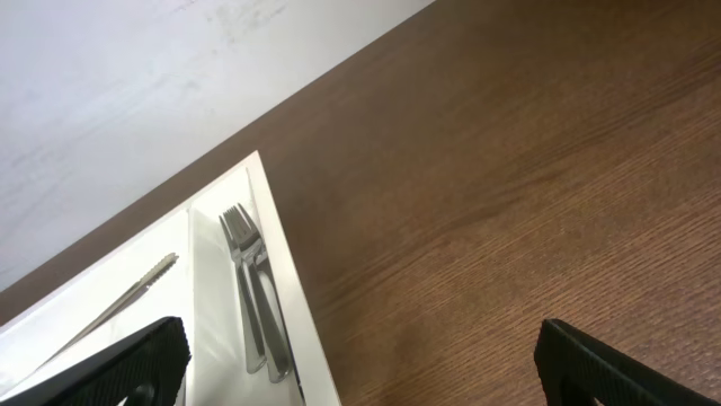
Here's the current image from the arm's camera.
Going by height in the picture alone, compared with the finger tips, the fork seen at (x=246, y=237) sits higher.
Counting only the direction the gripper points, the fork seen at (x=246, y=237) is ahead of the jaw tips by 235 millimetres.
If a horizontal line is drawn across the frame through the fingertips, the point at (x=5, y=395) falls below it.
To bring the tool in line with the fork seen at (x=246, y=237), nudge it left.
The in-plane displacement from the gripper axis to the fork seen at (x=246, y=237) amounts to 109 millimetres to the left and 107 millimetres down.
